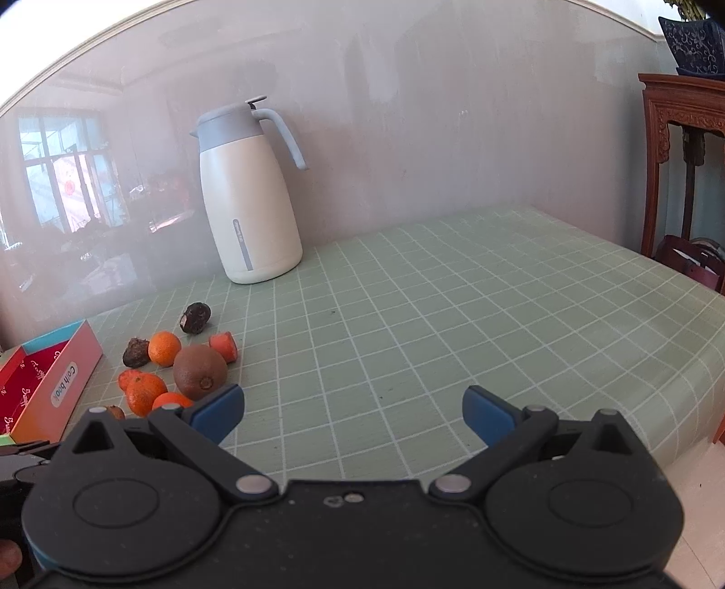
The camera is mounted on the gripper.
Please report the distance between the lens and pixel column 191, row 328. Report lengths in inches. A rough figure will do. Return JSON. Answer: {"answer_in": 14}
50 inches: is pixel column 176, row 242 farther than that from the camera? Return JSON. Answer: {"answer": false}
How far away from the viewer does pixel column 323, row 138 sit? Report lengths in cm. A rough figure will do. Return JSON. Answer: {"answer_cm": 50}
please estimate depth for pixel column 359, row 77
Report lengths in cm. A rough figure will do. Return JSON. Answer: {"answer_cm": 47}
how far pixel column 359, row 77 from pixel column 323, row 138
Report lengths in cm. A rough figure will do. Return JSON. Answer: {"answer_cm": 13}
